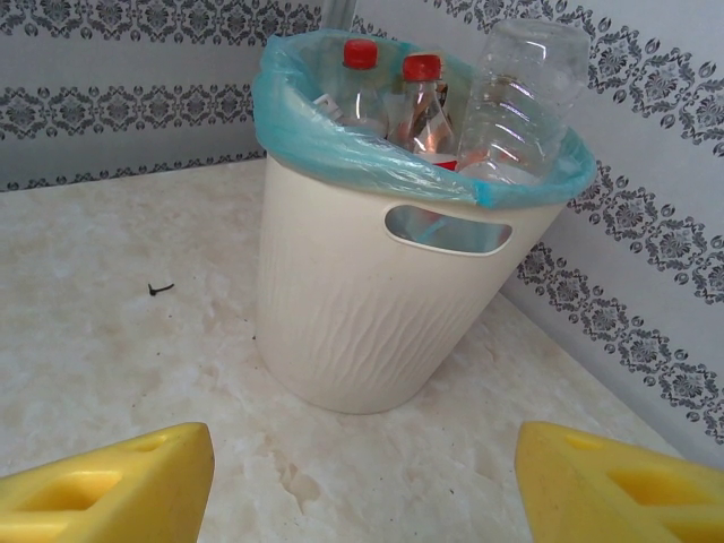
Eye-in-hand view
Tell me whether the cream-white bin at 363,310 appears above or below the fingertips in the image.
above
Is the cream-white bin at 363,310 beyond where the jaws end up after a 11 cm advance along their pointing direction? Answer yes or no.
yes
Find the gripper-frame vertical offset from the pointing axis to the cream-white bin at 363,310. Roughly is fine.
down: 10 cm
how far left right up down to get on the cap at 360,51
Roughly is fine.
left: 0 cm, up: 8 cm
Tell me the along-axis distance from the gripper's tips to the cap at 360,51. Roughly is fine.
34 cm
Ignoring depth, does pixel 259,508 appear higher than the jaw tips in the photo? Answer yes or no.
no
